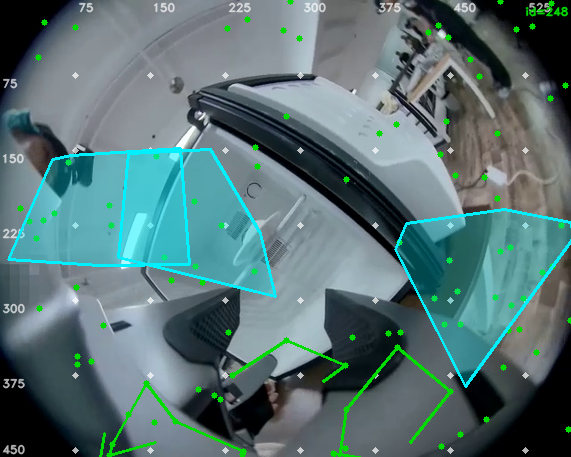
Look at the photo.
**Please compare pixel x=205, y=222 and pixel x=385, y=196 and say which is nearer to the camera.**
pixel x=385, y=196

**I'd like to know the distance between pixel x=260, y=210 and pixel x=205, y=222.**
approximately 16.0 centimetres

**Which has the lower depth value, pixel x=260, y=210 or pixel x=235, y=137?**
pixel x=235, y=137

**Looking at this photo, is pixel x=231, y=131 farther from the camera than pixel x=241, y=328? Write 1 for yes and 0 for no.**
0

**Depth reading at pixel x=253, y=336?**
approximately 29.8 centimetres

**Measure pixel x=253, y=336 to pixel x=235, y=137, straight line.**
approximately 44.9 centimetres

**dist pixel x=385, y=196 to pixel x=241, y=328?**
approximately 41.6 centimetres

